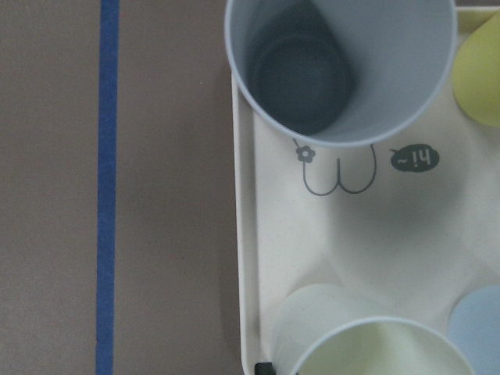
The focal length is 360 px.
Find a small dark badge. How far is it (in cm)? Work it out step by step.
Position in the image: (416, 158)
Edge pixels: (391, 158), (439, 158)
Span in the image = 439 - 391 = 48 px
True span: about 2.8 cm
Depth = focal length * true span / span in the image = 360 * 2.8 / 48 = 21.0 cm
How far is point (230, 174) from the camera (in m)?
0.21
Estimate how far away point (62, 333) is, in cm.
20.7
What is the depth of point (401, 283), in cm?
21.4
